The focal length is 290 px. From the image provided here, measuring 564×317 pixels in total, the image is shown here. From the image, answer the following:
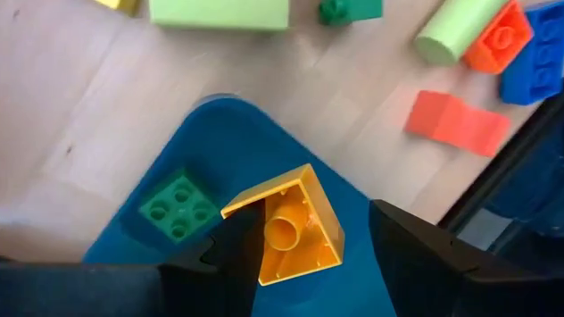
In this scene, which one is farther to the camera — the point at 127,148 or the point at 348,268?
the point at 348,268

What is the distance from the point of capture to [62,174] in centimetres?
15.8

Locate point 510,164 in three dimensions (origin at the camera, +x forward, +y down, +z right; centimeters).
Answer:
(25.4, 0.6, 20.4)

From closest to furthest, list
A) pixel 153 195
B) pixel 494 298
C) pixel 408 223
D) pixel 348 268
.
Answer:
pixel 494 298 < pixel 408 223 < pixel 153 195 < pixel 348 268

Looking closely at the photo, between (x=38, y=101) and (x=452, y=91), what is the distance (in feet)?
0.854

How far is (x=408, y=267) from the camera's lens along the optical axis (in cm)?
7.6

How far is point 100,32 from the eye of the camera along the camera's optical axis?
14.1cm

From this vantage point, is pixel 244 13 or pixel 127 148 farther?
pixel 127 148

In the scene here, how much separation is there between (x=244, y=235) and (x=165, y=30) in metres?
0.124

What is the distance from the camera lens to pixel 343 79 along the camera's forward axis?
18.7 centimetres

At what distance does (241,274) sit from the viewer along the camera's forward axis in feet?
0.238

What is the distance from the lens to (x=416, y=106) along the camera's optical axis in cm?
20.7

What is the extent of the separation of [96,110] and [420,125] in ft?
0.663

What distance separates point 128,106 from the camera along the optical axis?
156 millimetres

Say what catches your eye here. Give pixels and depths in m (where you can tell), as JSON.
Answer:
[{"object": "orange brick", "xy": [500, 38], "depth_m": 0.187}, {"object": "teal bin", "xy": [219, 159], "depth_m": 0.181}, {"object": "red brick", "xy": [458, 123], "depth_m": 0.201}, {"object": "green four-stud brick", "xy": [178, 206], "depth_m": 0.161}, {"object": "pale green slab", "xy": [219, 12]}, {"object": "blue brick", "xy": [540, 60], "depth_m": 0.200}]

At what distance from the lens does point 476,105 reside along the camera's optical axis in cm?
22.6

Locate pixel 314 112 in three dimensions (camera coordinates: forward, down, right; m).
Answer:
(0.189, -0.030, 0.021)

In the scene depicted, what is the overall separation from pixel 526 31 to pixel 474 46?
0.034m
